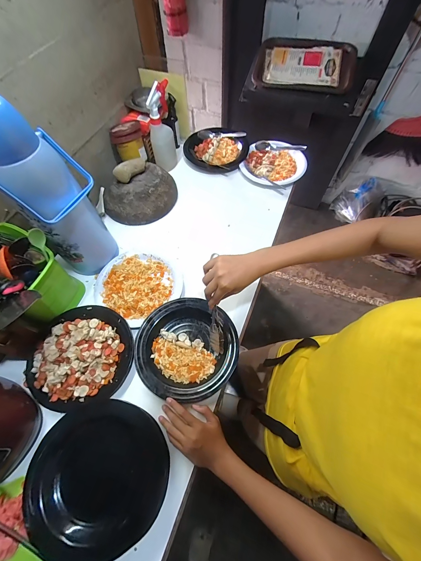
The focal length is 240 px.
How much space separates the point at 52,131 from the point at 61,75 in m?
0.12

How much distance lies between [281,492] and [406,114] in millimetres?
1757

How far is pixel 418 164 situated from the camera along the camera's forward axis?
138.0 centimetres

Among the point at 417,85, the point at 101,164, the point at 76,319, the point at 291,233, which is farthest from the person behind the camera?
the point at 291,233

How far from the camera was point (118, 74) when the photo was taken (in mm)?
709

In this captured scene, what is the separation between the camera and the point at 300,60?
1.09 meters

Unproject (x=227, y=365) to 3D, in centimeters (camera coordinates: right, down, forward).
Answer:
(3.7, 18.4, 50.2)

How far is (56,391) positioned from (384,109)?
1825 millimetres

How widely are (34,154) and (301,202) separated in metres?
1.84

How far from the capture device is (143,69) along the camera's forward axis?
0.74 m

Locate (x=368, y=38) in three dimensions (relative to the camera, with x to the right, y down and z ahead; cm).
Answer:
(68.6, -104.8, 108.8)

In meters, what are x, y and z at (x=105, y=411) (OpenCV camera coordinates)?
(-0.196, 0.246, 0.435)

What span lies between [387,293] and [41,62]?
1.88 metres

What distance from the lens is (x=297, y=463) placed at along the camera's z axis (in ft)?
1.20

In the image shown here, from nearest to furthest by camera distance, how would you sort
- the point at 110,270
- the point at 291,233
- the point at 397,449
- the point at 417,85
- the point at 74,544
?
the point at 397,449
the point at 74,544
the point at 110,270
the point at 417,85
the point at 291,233

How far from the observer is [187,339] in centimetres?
54.5

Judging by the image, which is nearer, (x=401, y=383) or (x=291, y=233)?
(x=401, y=383)

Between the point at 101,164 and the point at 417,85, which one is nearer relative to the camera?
the point at 101,164

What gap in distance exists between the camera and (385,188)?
158.9 centimetres

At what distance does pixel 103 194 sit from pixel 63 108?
218mm

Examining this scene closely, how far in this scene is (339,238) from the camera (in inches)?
15.75

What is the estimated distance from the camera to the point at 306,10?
107.1cm

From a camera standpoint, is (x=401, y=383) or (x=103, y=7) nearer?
(x=401, y=383)
